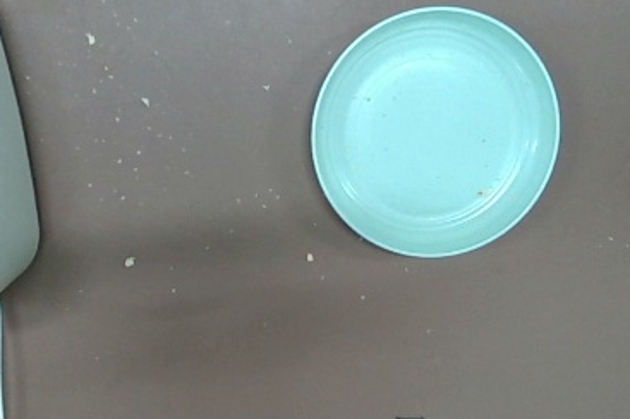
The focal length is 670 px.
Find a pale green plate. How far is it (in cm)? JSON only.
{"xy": [438, 133], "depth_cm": 54.4}
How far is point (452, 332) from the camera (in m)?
0.576
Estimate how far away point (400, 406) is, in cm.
58.6
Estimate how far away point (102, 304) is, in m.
0.566
